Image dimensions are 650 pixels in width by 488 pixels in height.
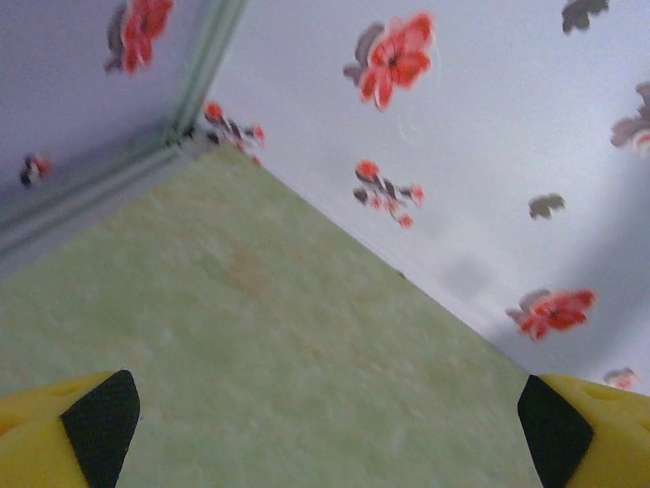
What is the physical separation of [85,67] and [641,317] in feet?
2.421

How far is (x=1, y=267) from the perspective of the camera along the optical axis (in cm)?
33.5

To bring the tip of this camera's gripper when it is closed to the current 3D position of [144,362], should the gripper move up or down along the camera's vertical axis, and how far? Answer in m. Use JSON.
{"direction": "down", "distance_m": 0.073}

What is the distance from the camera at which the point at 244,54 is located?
533 millimetres

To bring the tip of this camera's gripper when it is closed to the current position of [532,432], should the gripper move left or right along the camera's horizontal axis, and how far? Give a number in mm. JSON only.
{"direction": "right", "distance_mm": 45}

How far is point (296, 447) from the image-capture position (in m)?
0.369

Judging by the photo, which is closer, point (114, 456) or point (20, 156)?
point (114, 456)

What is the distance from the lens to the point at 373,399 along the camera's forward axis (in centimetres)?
45.2

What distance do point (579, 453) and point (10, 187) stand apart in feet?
1.636

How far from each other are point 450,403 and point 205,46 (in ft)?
1.847

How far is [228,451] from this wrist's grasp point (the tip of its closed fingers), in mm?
293

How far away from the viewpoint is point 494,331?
0.634m

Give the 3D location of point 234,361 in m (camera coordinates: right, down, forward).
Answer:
(-0.089, 0.115, 0.390)

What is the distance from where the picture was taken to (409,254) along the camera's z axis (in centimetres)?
61.1

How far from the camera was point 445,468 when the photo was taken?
44.5cm

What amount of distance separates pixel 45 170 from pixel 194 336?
24.8cm

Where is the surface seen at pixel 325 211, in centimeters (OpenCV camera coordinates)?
(0.1, -4.9, 61.9)

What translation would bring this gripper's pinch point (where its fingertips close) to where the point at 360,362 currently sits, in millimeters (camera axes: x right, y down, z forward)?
(41, 111, 379)

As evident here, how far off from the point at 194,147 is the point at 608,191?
0.544 m

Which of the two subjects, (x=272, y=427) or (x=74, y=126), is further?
(x=74, y=126)

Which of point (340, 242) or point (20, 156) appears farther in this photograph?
point (340, 242)

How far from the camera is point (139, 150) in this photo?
1.744ft

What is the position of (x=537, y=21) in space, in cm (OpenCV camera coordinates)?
(22.4, -23.3, 41.5)

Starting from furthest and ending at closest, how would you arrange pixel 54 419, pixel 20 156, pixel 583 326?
pixel 583 326, pixel 20 156, pixel 54 419

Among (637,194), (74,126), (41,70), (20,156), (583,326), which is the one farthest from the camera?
(583,326)

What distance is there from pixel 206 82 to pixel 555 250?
0.535 metres

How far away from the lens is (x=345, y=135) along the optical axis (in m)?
0.547
